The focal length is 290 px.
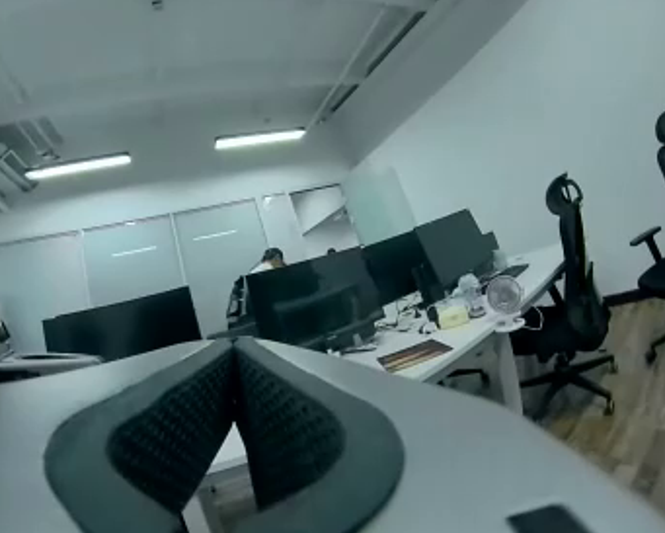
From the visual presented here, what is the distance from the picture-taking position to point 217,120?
3.605m

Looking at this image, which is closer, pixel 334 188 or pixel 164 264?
pixel 164 264

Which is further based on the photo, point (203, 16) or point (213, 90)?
point (213, 90)

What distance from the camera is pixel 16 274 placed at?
7.271ft

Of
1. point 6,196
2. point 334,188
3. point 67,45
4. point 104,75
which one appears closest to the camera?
point 67,45

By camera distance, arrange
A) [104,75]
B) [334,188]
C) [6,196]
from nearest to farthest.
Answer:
[104,75], [6,196], [334,188]

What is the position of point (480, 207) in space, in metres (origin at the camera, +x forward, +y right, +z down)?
(3.045, 1.543, -0.536)

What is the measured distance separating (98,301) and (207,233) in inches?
62.03

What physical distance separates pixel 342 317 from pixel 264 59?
302.8 centimetres

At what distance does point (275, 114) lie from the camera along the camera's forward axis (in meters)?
4.045

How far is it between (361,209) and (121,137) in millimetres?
3539

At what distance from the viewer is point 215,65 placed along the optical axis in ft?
8.423

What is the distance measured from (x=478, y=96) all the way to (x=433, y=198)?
48.20 inches

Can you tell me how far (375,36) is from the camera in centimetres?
314.4

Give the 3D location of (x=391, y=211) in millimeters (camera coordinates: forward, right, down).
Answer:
(3947, 778, -691)

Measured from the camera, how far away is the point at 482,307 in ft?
4.277

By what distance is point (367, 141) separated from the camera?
4164 millimetres

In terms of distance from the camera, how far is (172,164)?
10.703ft

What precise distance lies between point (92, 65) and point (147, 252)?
223.5 cm

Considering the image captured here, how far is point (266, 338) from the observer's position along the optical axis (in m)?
1.201

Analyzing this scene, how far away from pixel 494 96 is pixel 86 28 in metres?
3.830

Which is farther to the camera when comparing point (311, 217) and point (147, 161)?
point (311, 217)

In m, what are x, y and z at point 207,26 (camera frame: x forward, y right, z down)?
(2.001, -1.053, -2.253)
